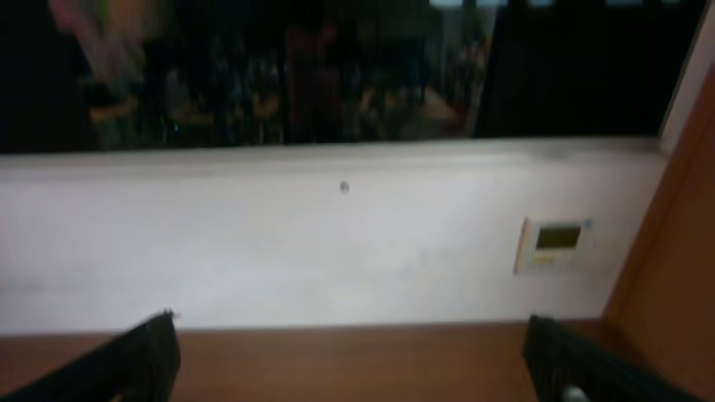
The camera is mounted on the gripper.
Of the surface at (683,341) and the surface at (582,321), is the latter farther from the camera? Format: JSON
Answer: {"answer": true}
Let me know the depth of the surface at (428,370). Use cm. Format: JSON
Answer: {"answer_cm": 68.9}
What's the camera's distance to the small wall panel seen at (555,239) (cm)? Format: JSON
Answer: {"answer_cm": 71.2}
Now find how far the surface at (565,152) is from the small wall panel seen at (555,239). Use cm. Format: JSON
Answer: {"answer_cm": 17.6}
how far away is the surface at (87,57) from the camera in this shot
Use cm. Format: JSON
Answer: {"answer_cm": 59.0}
